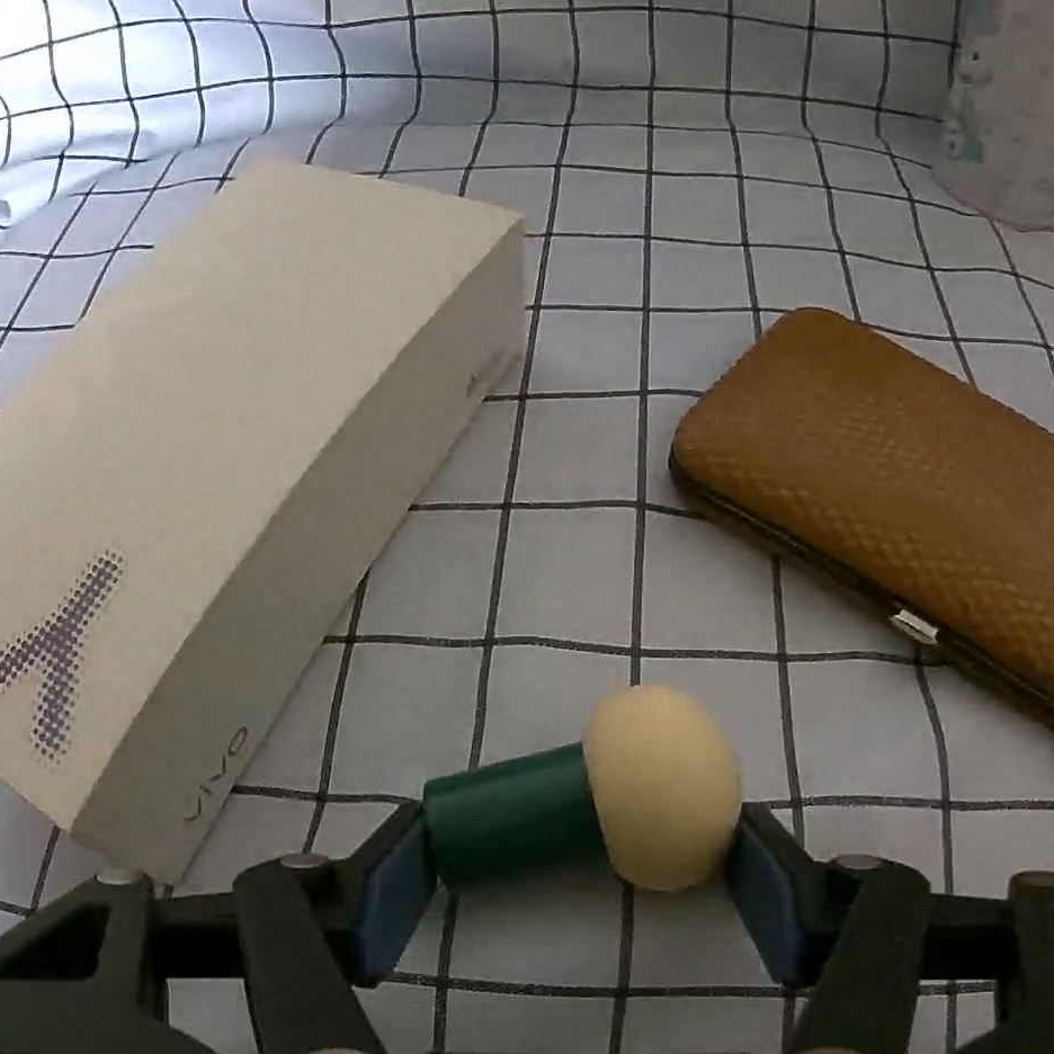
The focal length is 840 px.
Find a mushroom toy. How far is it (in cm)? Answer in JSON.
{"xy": [587, 806], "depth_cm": 14.1}
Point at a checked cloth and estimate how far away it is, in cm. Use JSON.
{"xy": [694, 176], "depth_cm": 29.1}
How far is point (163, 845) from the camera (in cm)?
15.7
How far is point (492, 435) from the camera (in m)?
0.23
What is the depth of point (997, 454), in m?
0.20
